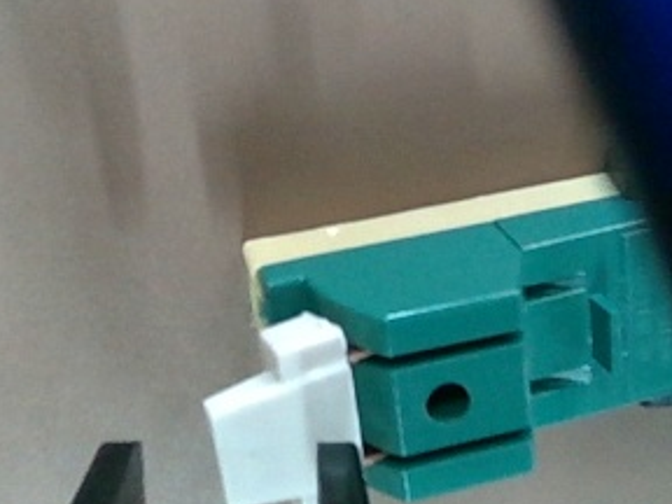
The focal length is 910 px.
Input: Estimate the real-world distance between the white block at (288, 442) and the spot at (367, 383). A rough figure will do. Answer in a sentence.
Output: The vector from the white block at (288, 442) to the spot at (367, 383) has a length of 20 mm.
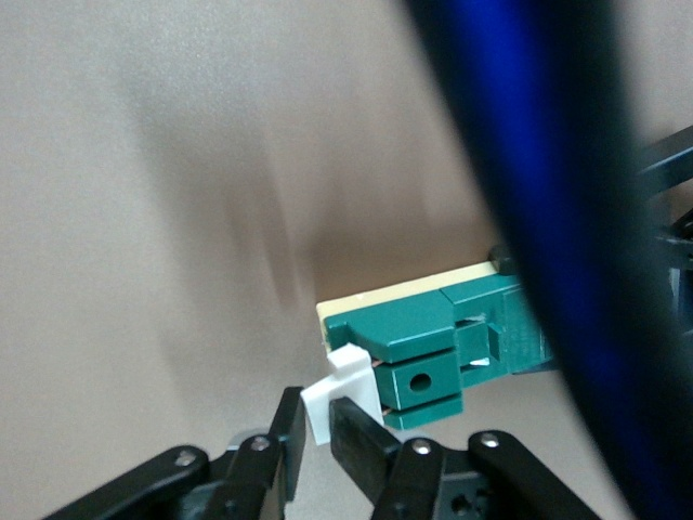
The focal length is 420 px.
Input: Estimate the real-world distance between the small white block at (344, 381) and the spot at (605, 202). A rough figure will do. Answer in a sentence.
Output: The vector from the small white block at (344, 381) to the spot at (605, 202) has a length of 141 mm.
